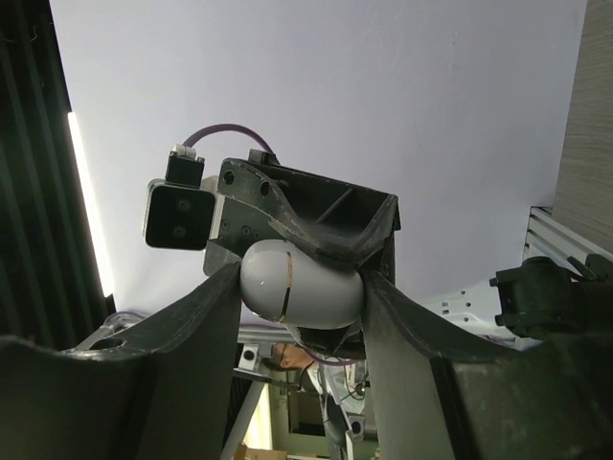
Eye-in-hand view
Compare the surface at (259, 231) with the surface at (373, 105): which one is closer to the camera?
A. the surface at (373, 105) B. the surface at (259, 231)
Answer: B. the surface at (259, 231)
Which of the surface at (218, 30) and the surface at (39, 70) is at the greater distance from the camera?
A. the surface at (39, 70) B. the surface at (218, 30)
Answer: A. the surface at (39, 70)
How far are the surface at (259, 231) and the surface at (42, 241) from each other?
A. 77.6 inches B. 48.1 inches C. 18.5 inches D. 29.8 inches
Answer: A. 77.6 inches
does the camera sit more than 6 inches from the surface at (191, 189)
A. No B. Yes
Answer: B. Yes
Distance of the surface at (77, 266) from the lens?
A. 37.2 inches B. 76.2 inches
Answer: B. 76.2 inches
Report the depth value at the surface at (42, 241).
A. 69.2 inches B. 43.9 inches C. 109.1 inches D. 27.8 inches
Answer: A. 69.2 inches
